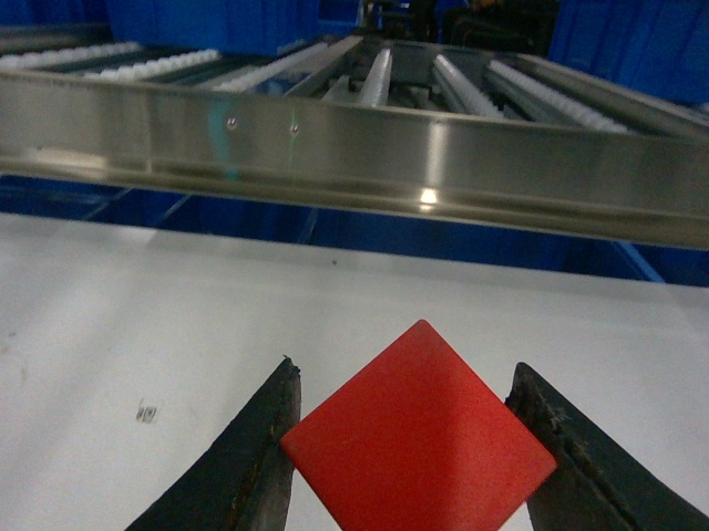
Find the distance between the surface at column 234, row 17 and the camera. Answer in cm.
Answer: 78.4cm
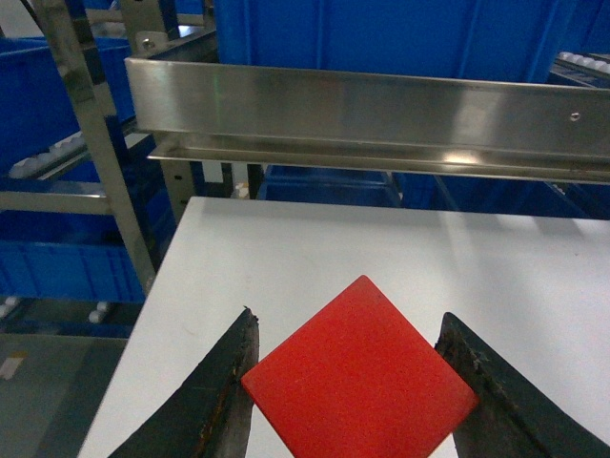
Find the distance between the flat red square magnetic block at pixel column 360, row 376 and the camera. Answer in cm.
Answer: 7.8cm
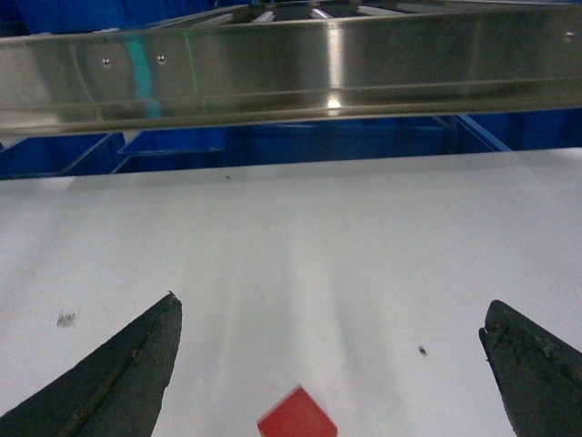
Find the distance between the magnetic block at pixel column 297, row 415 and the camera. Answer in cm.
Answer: 21.1cm
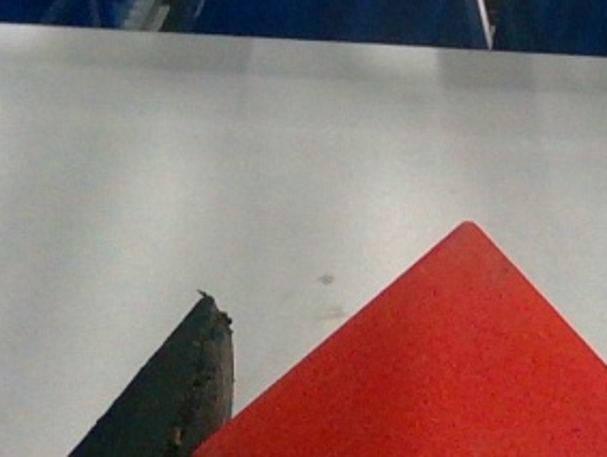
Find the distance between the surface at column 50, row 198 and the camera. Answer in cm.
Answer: 41.8cm
